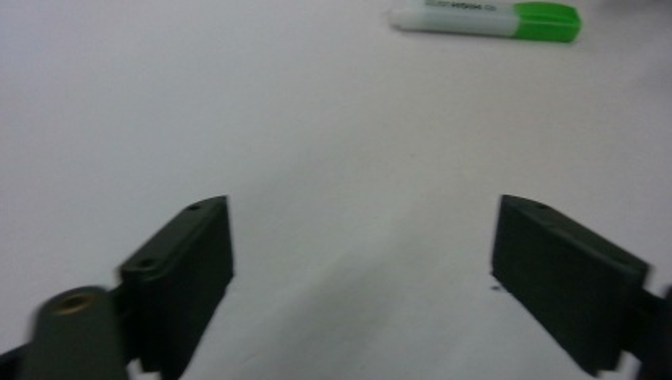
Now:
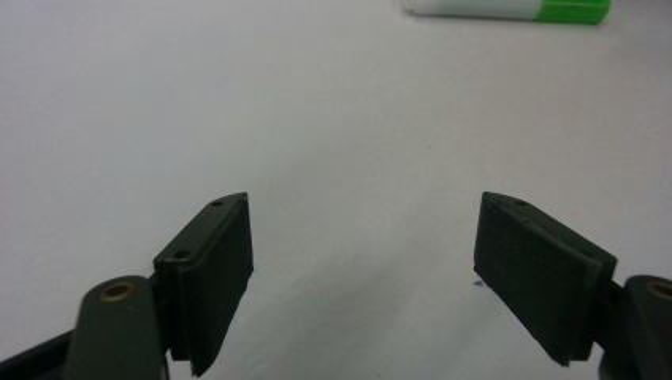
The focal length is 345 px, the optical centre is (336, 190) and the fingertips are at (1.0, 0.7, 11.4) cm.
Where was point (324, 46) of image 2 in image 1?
[314, 58]
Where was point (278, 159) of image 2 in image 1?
[268, 164]
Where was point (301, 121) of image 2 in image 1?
[292, 128]
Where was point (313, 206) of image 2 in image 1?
[301, 211]
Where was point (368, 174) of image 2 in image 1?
[355, 180]
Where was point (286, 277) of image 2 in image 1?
[273, 281]
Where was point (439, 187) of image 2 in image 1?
[423, 193]
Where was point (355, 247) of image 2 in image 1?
[344, 251]
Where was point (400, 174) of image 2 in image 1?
[386, 180]
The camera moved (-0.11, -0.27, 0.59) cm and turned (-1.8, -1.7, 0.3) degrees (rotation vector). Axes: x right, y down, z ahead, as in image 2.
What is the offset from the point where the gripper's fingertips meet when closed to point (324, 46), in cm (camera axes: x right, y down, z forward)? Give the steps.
In image 1: (314, 58)
Lens distortion: small
Corrected for the turn = (314, 58) rotated by (1.8, 1.7, -0.3) degrees = (323, 46)
Disparity in x = 323 - 324 = -1 px, too small to triangulate
Depth by eye ≈ 21.3 cm
Right of the camera = (x - centre x) × depth / focal length = (324 - 336) × 21.3 / 345 = -0.7 cm
Down from the camera = (y - centre y) × depth / focal length = (46 - 190) × 21.3 / 345 = -8.9 cm
From the fingertips = (right, down, depth) - fingertips = (-0.7, -8.9, 21.3) - (1.0, 0.7, 11.4) = (-1.7, -9.6, 9.9) cm
Between the fingers? no
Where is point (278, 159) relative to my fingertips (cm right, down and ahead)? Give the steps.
In image 1: (268, 164)
Lens distortion: small
Corrected for the turn = (268, 164) rotated by (1.8, 1.7, -0.3) degrees = (278, 154)
Disparity in y = 154 - 159 = -5 px, too small to triangulate
Depth by eye ≈ 16.7 cm
Right of the camera = (x - centre x) × depth / focal length = (278 - 336) × 16.7 / 345 = -2.8 cm
Down from the camera = (y - centre y) × depth / focal length = (159 - 190) × 16.7 / 345 = -1.5 cm
From the fingertips = (right, down, depth) - fingertips = (-2.8, -1.5, 16.7) - (1.0, 0.7, 11.4) = (-3.8, -2.2, 5.3) cm
Between the fingers? no
